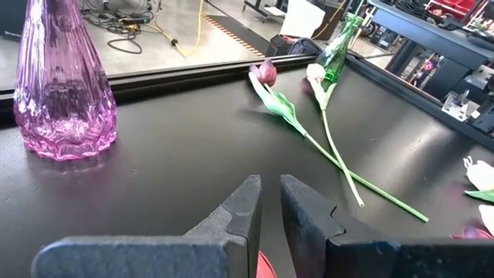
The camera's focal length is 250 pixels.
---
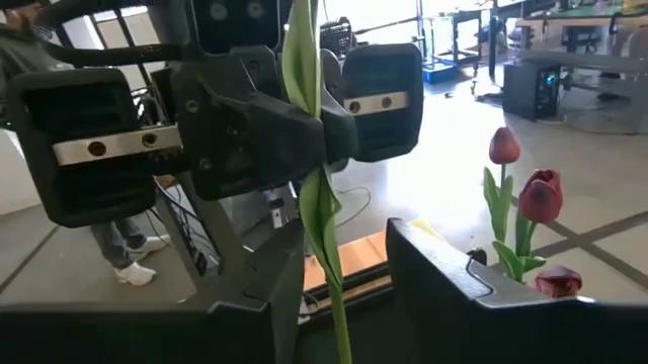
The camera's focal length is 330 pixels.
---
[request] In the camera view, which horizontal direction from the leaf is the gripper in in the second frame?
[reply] left
